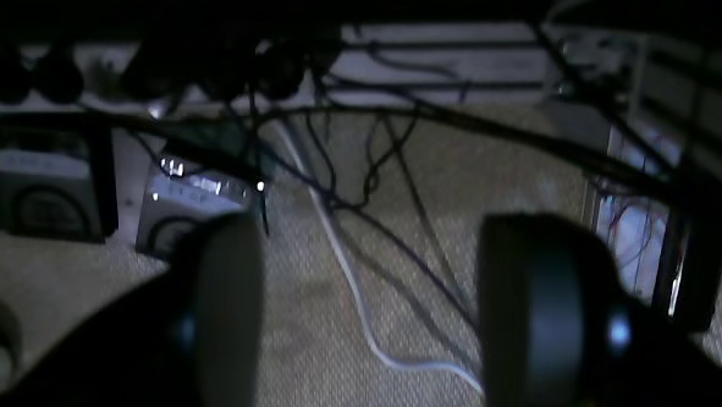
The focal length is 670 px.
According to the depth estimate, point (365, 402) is 67.8 centimetres from the camera.
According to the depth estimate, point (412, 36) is 50.5 centimetres from the camera.
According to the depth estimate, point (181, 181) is 59.6 centimetres from the camera.
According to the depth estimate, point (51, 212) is 60.5 centimetres from the camera.
